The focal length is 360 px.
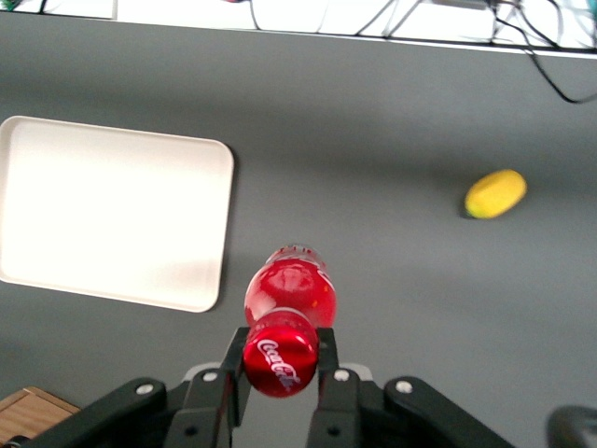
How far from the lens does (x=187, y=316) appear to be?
1.872 feet

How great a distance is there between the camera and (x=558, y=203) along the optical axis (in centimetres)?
53.1

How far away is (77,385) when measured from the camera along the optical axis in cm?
58.7

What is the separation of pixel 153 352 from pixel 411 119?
0.545 m

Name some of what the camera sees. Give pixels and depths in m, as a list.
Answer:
- cap (280,359): 0.118 m
- bottle (289,292): 0.168 m

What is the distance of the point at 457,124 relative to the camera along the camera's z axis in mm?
532

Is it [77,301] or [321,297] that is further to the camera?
[77,301]

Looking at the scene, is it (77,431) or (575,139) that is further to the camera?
(575,139)

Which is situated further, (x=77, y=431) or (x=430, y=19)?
(x=430, y=19)

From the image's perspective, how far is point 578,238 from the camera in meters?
0.532

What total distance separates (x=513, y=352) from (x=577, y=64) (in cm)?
43.7

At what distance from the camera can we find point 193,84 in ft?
1.795

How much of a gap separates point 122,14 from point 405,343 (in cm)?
66.9

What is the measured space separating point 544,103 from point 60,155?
74.5 centimetres

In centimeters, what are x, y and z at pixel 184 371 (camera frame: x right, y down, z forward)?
(-19.1, 23.8, 57.6)

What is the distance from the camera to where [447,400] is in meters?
0.095

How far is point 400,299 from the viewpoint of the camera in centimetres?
55.0

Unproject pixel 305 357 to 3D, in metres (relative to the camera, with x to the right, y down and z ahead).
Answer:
(0.001, 0.044, 0.119)
